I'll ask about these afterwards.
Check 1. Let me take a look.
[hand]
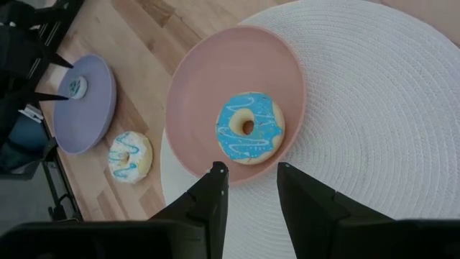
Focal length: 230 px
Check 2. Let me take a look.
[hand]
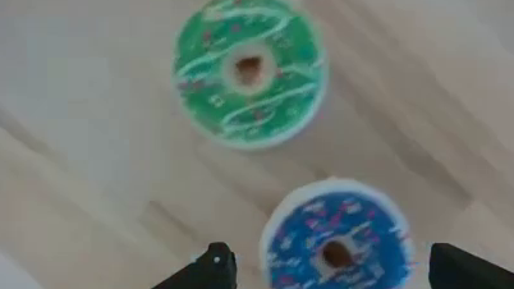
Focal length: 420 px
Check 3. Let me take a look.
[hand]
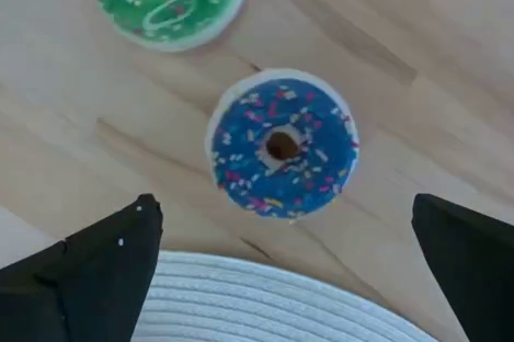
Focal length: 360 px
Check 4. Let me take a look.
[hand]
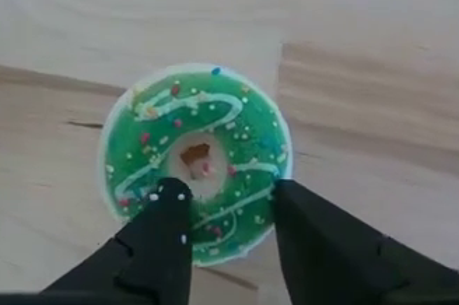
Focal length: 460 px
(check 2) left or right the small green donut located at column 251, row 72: left
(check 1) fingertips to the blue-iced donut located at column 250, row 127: 7 in
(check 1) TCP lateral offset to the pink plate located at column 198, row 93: 2 in left
